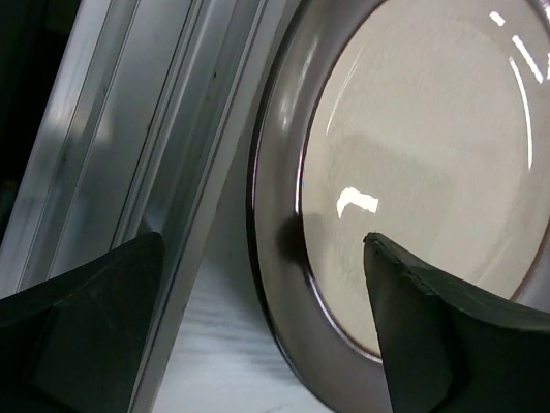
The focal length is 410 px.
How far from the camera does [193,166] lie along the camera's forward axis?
5.69 inches

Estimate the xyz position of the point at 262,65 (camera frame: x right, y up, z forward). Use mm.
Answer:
(-5, 51, 145)

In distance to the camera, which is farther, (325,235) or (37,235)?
(325,235)

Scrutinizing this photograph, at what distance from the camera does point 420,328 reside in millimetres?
91

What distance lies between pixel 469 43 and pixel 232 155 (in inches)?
5.03

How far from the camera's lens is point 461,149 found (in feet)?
0.651

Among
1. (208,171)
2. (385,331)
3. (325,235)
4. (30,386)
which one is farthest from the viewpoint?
(325,235)

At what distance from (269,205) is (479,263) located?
0.148 meters

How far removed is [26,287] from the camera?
12.8 cm

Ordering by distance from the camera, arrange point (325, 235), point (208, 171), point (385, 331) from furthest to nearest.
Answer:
point (325, 235)
point (208, 171)
point (385, 331)

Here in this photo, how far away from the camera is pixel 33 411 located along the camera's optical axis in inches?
2.89

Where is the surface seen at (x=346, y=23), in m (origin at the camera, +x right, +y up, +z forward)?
(0.026, 0.065, 0.142)

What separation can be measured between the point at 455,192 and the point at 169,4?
156mm

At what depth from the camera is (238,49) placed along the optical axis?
0.143 meters

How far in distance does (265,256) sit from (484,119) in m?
0.140

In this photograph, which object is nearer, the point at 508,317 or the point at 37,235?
the point at 508,317

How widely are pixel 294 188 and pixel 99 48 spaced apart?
3.03 inches

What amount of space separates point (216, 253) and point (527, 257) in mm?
187

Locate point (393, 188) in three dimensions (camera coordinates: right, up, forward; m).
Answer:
(0.054, 0.008, 0.183)

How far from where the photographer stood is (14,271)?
12.5 centimetres

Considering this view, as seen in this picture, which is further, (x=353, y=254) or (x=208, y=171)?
(x=353, y=254)

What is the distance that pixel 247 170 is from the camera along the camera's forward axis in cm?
14.9

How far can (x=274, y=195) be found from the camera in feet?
0.444
